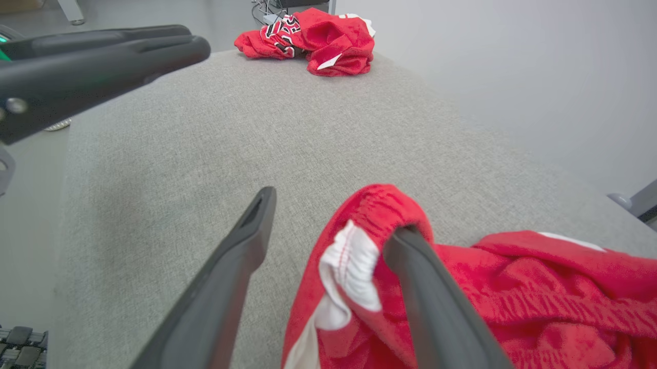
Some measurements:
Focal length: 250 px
The real-world distance between the spot at pixel (x=265, y=150) and the spot at pixel (x=224, y=201) is approximately 64mm.
The real-world distance between the spot at pixel (x=348, y=28) and the spot at pixel (x=64, y=275) is approximately 396mm.
The real-world distance between the spot at pixel (x=220, y=194) and the spot at pixel (x=141, y=56) is approximately 124mm.
